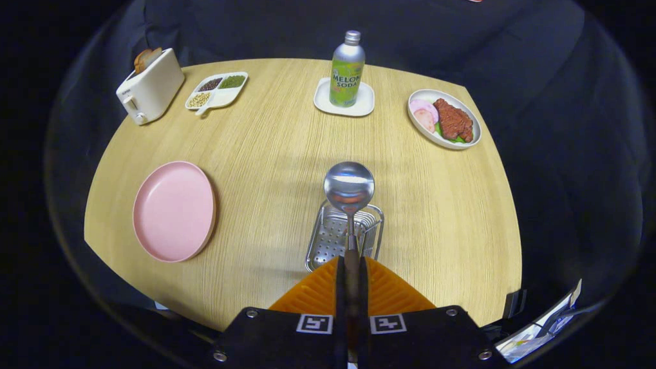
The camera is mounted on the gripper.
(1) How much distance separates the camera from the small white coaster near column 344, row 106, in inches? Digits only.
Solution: 17.6
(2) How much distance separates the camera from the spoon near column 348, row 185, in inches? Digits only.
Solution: 6.5
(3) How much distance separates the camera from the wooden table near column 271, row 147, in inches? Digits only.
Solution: 15.8
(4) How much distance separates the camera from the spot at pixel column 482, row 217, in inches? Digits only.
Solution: 13.1
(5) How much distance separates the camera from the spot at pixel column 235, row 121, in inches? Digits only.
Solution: 17.1
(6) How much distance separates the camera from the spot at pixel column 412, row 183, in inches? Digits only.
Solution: 14.5
